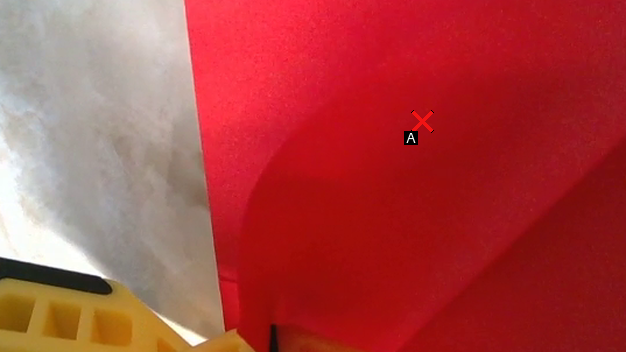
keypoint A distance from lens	7.3 cm
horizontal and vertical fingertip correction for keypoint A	Right: 2.4 cm; up: 4.8 cm
